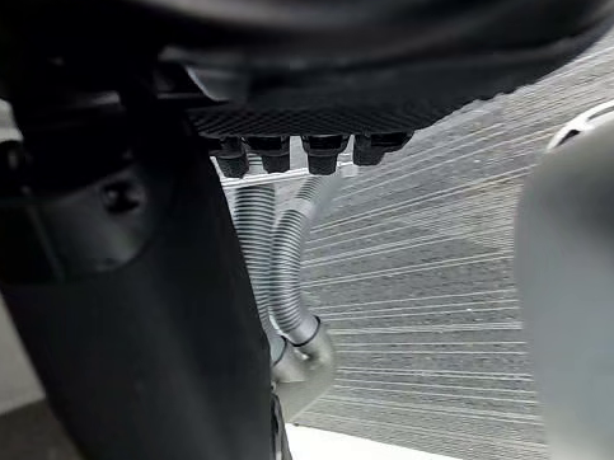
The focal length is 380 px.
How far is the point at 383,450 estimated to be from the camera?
77.8cm

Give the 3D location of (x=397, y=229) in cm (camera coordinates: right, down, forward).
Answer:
(17.5, 0.0, 75.6)

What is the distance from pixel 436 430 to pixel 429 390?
0.261 ft

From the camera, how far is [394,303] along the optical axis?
78.0 centimetres

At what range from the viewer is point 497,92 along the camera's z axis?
70mm

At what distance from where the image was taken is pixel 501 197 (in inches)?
24.67

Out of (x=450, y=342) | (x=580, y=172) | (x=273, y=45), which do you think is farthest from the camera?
(x=450, y=342)

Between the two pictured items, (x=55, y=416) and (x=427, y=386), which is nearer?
(x=55, y=416)

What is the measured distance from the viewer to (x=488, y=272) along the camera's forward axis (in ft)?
2.149

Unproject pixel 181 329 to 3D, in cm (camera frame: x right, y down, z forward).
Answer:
(-2.0, 1.5, 5.8)

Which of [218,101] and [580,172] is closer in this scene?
[218,101]

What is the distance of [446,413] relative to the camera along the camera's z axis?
73.4 centimetres

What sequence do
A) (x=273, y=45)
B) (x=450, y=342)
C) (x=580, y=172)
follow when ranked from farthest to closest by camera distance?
1. (x=450, y=342)
2. (x=580, y=172)
3. (x=273, y=45)

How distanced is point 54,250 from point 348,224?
2.591ft

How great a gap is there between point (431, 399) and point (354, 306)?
23.6cm

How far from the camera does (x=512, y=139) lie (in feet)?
1.981

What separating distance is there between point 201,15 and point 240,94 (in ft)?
0.042

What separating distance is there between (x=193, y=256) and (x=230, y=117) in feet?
0.094

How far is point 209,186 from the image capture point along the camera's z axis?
63 millimetres

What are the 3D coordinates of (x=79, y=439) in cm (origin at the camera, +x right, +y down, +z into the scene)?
(-3.6, 3.3, 5.9)

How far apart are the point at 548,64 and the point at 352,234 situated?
2.505 feet

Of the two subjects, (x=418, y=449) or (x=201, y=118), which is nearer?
(x=201, y=118)

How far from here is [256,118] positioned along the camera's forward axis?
0.243ft
